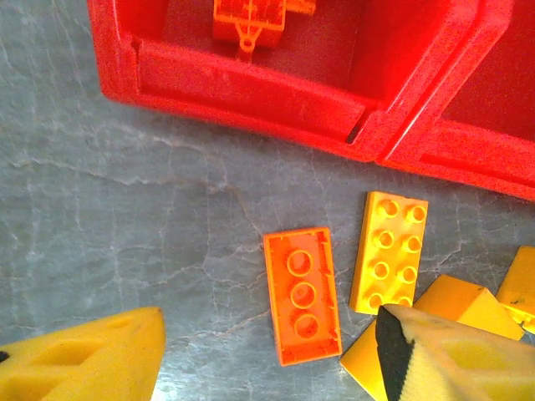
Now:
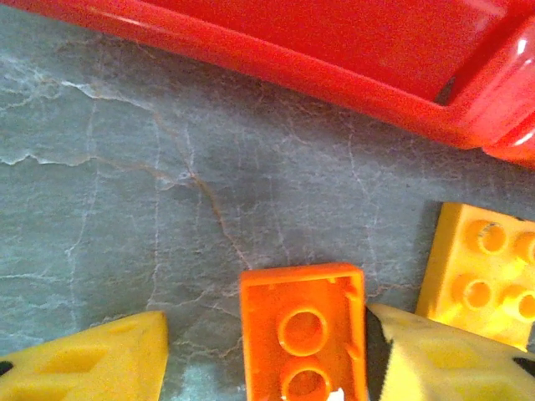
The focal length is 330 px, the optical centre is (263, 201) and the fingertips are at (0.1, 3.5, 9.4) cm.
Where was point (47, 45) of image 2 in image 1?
[145, 119]
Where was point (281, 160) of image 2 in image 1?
[275, 173]
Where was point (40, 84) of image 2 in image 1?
[142, 140]
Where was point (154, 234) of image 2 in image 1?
[206, 218]
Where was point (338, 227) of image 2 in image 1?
[309, 209]
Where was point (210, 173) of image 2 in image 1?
[236, 183]
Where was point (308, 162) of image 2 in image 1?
[290, 173]
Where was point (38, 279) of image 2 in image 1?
[144, 248]
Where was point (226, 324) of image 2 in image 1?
[249, 268]
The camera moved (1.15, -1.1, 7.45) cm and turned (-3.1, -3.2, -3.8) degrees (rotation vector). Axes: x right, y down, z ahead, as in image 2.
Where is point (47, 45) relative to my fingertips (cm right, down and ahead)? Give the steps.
Match in image 1: (145, 119)
Lens distortion: small
Corrected for the turn = (145, 119) rotated by (3.1, 3.2, 3.8) degrees = (170, 94)
Disparity in x = 170 − 47 = 123 px
Pixels from centre = 170 − 263 = -93 px
Depth = (focal length × move right − pixels from centre × move ahead) / disparity = (330 × 1.15 − (-93) × 7.45) / 123 = (379.5 − (-692.85)) / 123 = 1072.35 / 123 = 8.7 cm
Right of the camera = (x − centre x) × depth / focal length = (47 − 263) × 8.7 / 330 = -5.7 cm
Down from the camera = (y − centre y) × depth / focal length = (45 − 201) × 8.7 / 330 = -4.1 cm
From the fingertips = (right, down, depth) − fingertips = (-5.7, -4.1, 8.7) − (0.1, 3.5, 9.4) = (-5.8, -7.6, -0.7) cm
Between the fingers? no
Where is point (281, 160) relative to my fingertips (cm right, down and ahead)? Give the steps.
Match in image 1: (275, 173)
Lens distortion: small
Corrected for the turn = (275, 173) rotated by (3.1, 3.2, 3.8) degrees = (296, 156)
Disparity in x = 296 − 281 = 15 px
Pixels from centre = 296 − 263 = 33 px
Depth = (focal length × move right − pixels from centre × move ahead) / disparity = (330 × 1.15 − 33 × 7.45) / 15 = (379.5 − 245.85) / 15 = 133.65 / 15 = 8.9 cm
Right of the camera = (x − centre x) × depth / focal length = (281 − 263) × 8.9 / 330 = 0.5 cm
Down from the camera = (y − centre y) × depth / focal length = (160 − 201) × 8.9 / 330 = -1.1 cm
From the fingertips = (right, down, depth) − fingertips = (0.5, -1.1, 8.9) − (0.1, 3.5, 9.4) = (0.4, -4.6, -0.5) cm
Between the fingers? no
